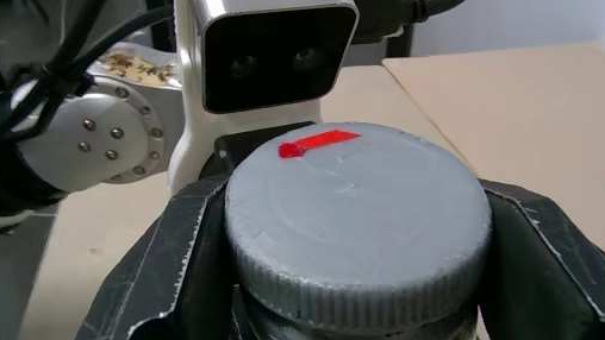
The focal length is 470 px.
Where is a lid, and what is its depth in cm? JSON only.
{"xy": [359, 222], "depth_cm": 7.7}
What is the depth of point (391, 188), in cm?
8.5
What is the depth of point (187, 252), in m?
0.068
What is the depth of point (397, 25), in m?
0.152
